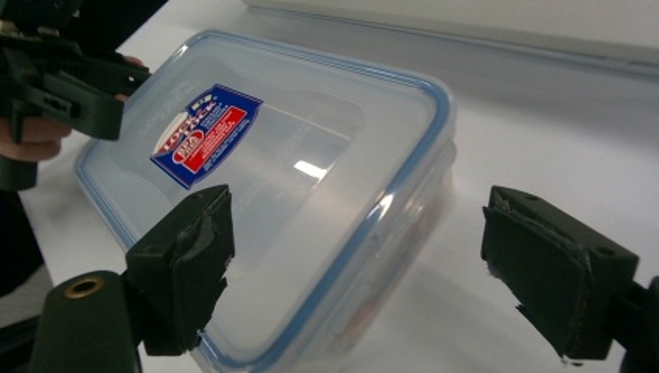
Query: How far away from the viewer does the spot at pixel (70, 170) sit? Tell me briefly.
Result: Roughly 33.3 centimeters.
Query: How far away from the viewer does the spot at pixel (453, 89) sit? Tell me briefly.
Result: Roughly 20.6 centimeters.
Query: How far away from the viewer does the spot at pixel (86, 227) sit? Tell me briefly.
Result: Roughly 27.7 centimeters.
Query: How far away from the viewer does the spot at pixel (594, 261) sit? Tell me briefly.
Result: Roughly 6.2 centimeters.
Query: How far away from the viewer does the spot at pixel (299, 22) sit? Tell me briefly.
Result: Roughly 31.2 centimeters.
Query: How far away from the viewer does the spot at pixel (493, 160) sit? Tell me briefly.
Result: Roughly 17.4 centimeters.
